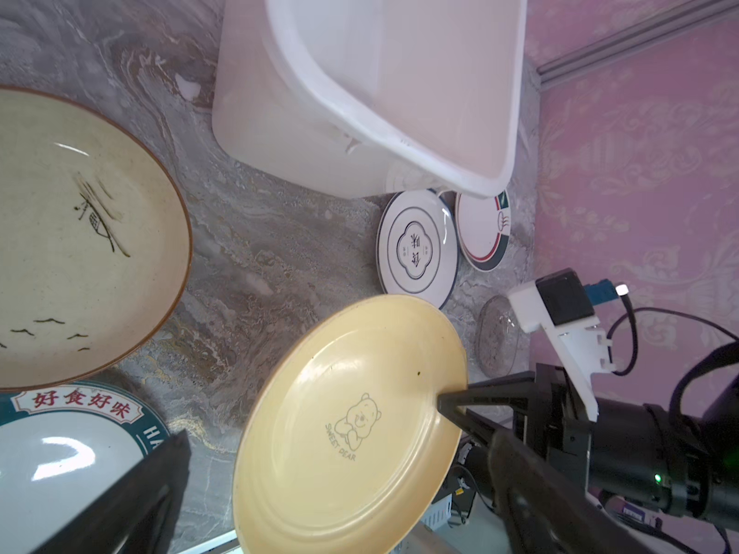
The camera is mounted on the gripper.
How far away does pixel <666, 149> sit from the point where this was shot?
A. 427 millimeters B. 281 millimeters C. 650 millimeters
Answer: C.
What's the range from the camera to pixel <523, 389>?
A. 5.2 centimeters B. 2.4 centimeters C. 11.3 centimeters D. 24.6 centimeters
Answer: D.
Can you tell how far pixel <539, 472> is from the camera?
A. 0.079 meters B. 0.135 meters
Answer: A.
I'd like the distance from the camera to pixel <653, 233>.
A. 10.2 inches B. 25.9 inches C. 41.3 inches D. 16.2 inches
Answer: B.
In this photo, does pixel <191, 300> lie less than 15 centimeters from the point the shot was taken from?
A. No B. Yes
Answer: A.
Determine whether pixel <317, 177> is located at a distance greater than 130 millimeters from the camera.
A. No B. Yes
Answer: B.
